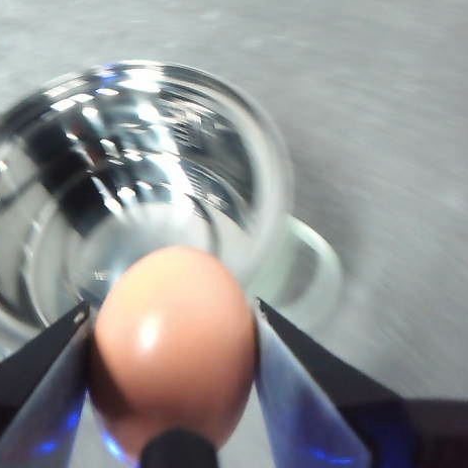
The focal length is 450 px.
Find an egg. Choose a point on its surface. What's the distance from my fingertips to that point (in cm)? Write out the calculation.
Where the fingertips would meet: at (171, 311), depth: about 13.4 cm
Egg: at (174, 349), depth: about 9.8 cm
Forward = object depth - fingertip depth = 9.8 - 13.4 = -3.6 cm
Right of the fingertips: about 0.1 cm
Down from the fingertips: about 0.1 cm
Total distance = sqrt(forward^2 + right^2 + down^2) = sqrt((-3.6)^2 + 0.1^2 + 0.1^2) = 3.6 cm
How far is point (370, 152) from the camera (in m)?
0.444
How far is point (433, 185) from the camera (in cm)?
41.3
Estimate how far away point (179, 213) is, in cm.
41.1
